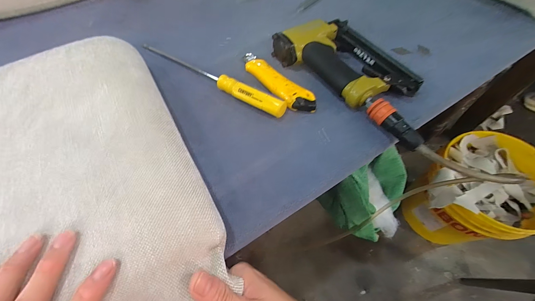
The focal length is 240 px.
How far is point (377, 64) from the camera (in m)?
0.343
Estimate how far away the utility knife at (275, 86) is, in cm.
36.1
